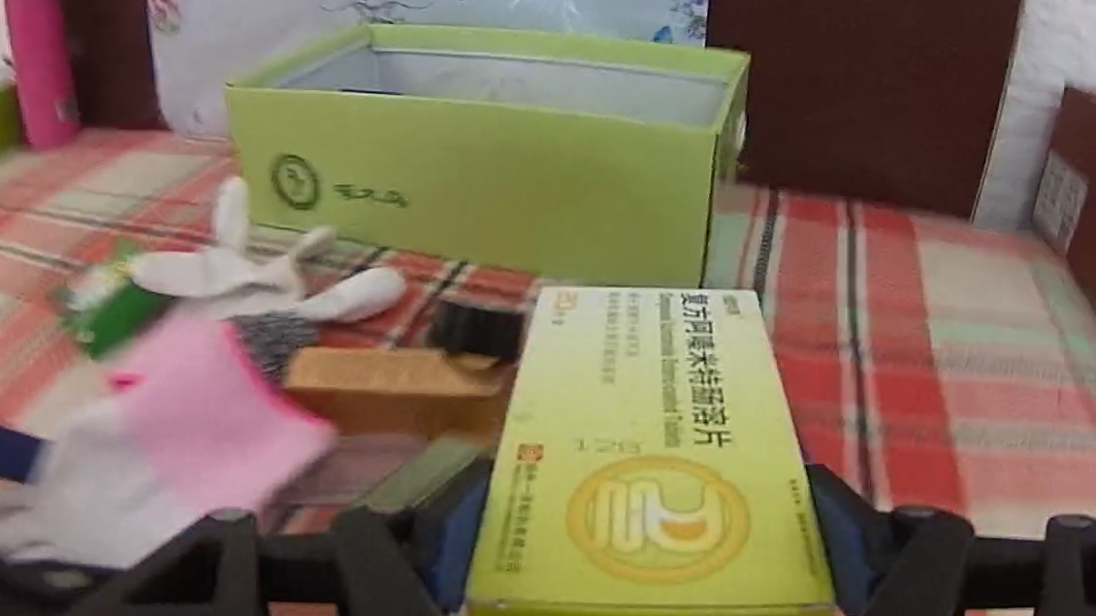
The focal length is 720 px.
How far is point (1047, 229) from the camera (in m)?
0.453
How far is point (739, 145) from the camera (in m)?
0.460
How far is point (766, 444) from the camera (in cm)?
13.6
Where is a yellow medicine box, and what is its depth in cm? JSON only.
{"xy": [647, 522], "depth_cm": 12.0}
